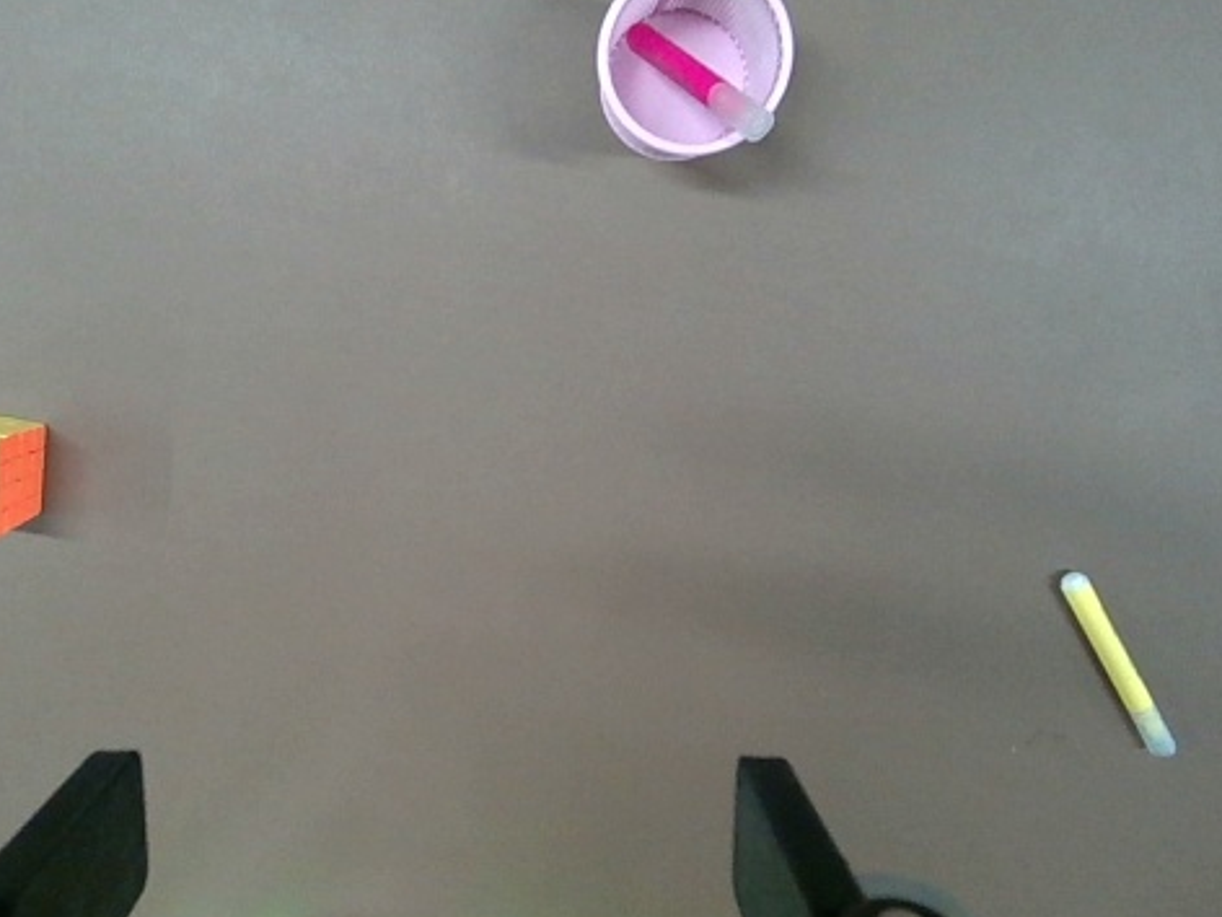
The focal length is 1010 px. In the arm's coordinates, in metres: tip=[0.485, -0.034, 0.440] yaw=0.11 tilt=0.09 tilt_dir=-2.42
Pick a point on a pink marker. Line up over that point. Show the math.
Pink marker: pixel (741, 115)
Going straight down, the gripper lands at: (541, 440)
Error right in the picture ≈ 0.098 m
Error up in the picture ≈ 0.165 m
Picture right, in the arm's axes = (cos(yaw), sin(yaw)) = (cos(0.11), sin(0.11)) = (0.994, 0.110)
Picture up, in the arm's axes = (-sin(yaw), cos(yaw)) = (-0.110, 0.994)
Move = error right · picture right + error up · picture up = 0.098 · (0.994, 0.110) + 0.165 · (-0.110, 0.994) = (0.079, 0.175) m
Target = tip + move = (0.485, -0.034) + (0.079, 0.175) = (0.564, 0.141) m
Length of the move = √(0.079² + 0.175²) = 0.192 m
Lined up to begin with (within 0.02 m)? 0.192 ≥ 0.02, so no
